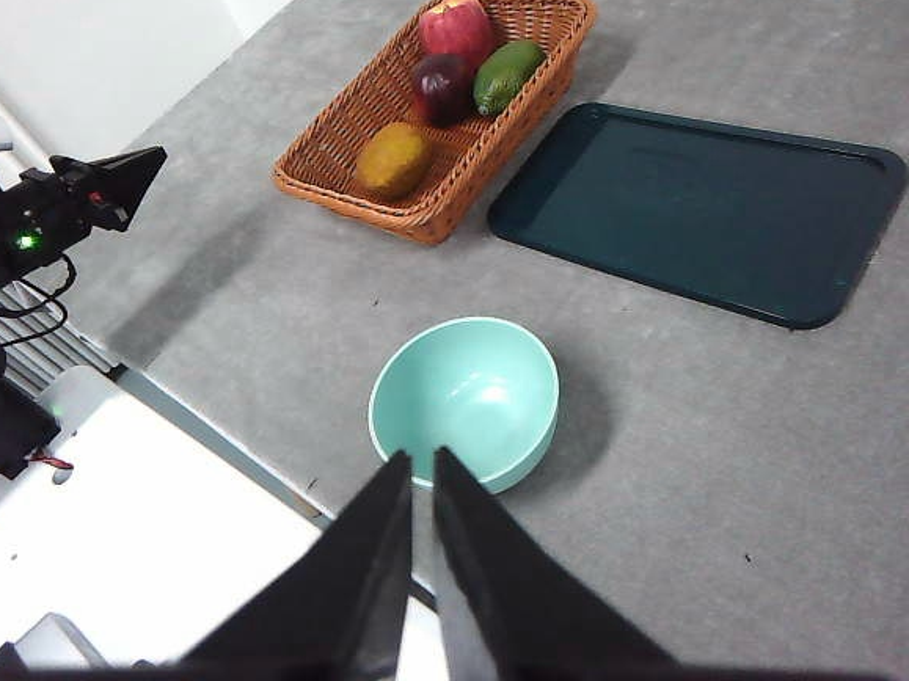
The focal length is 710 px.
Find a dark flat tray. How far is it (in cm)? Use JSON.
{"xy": [699, 211], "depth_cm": 51.9}
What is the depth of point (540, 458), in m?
0.447
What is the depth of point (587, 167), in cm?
58.6
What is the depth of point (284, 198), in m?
0.703
